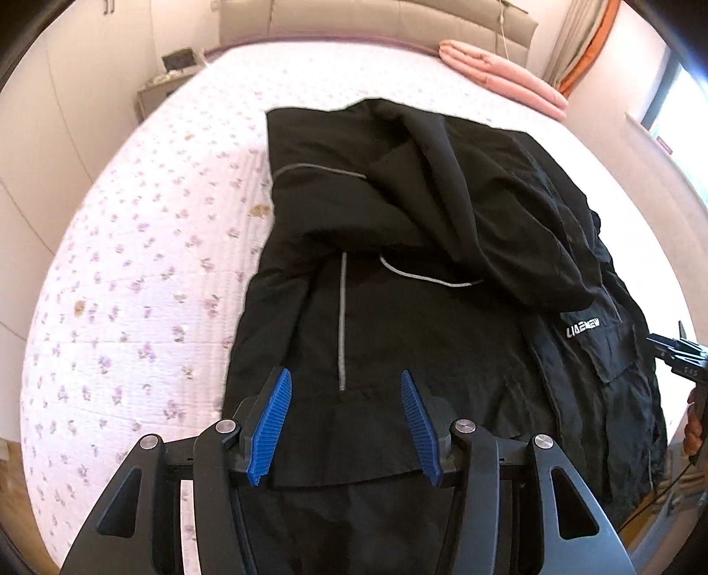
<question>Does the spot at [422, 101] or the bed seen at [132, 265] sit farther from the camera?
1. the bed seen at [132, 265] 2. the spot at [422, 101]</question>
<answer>2. the spot at [422, 101]</answer>
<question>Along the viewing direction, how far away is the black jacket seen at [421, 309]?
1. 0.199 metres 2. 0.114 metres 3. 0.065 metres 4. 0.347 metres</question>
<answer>1. 0.199 metres</answer>
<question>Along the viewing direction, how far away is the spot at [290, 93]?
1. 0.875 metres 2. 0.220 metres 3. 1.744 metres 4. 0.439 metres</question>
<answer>4. 0.439 metres</answer>
